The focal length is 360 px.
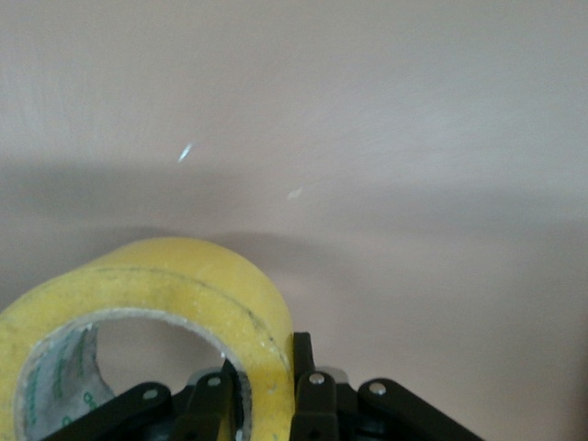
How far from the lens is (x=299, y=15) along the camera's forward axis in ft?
0.643

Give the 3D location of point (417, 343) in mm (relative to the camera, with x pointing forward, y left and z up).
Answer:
(238, -82, -81)

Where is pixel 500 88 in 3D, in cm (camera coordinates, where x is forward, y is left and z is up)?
(21.4, -12.4, 8.1)

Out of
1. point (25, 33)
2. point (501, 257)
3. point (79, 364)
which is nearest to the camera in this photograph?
point (79, 364)

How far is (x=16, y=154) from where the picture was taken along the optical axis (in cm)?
19.5

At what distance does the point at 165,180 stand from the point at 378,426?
165 millimetres

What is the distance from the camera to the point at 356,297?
0.748 feet

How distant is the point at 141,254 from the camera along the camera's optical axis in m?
0.127

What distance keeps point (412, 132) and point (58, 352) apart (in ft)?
0.672

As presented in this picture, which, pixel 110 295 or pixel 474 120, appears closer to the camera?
pixel 110 295

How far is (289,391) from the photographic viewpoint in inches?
4.76

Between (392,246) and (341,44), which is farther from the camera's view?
(392,246)

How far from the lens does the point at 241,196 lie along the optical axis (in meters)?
0.210

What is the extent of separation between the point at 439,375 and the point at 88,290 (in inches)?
8.95

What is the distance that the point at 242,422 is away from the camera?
0.122 m

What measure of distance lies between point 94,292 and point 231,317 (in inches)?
1.70

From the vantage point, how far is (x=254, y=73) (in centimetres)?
19.9
